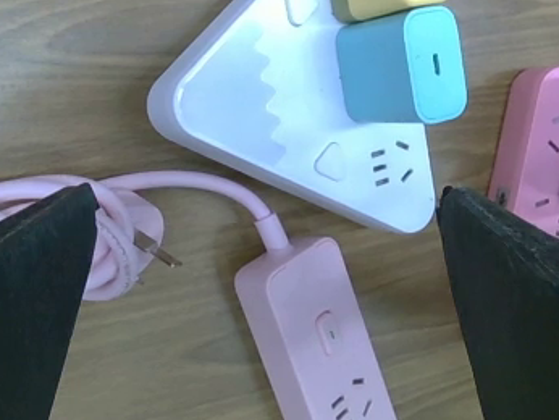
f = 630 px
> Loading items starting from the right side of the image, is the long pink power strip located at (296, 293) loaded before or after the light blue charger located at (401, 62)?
After
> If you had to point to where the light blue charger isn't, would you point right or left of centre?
Left
